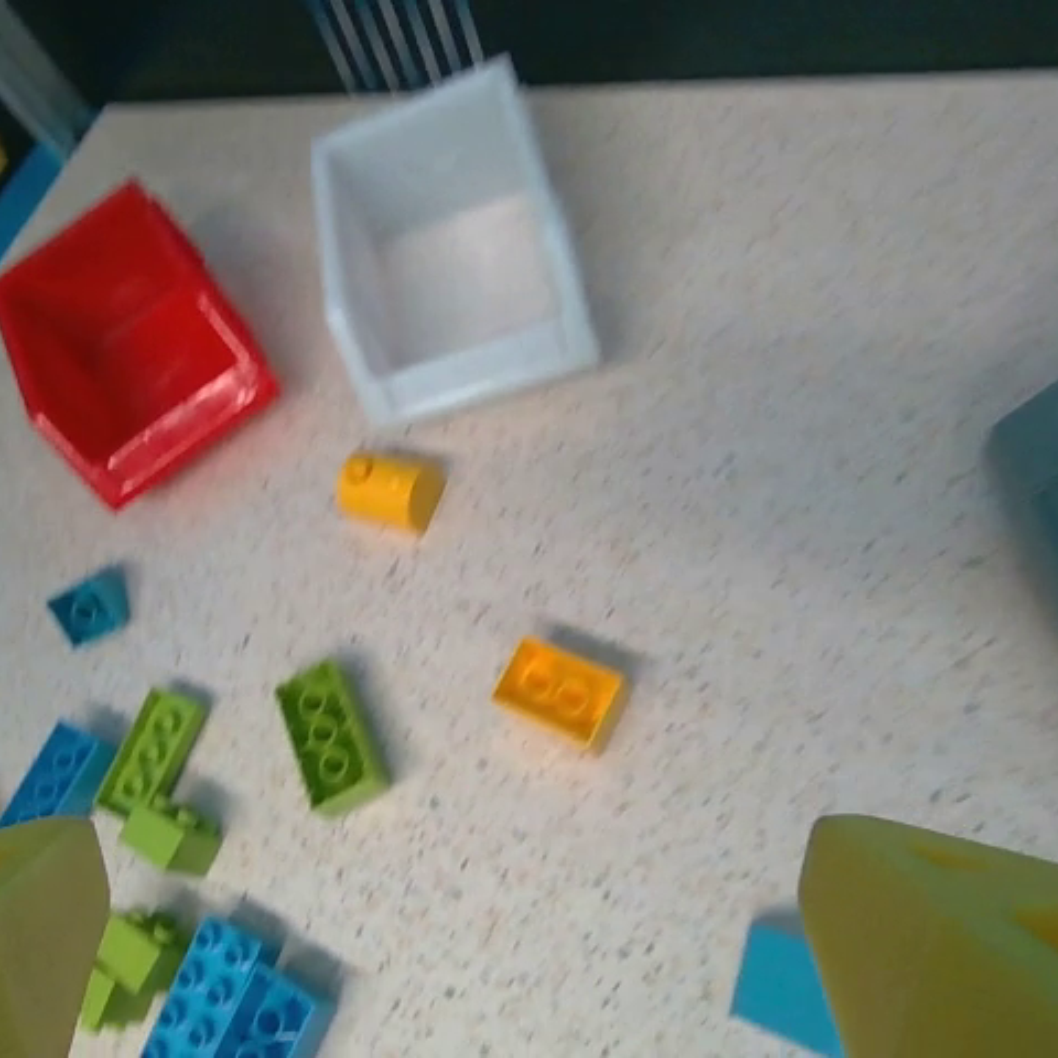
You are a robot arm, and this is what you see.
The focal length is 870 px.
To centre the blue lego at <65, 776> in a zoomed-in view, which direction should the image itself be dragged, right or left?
Right.
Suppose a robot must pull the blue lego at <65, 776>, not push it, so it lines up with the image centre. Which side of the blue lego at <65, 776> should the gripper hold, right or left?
Right.
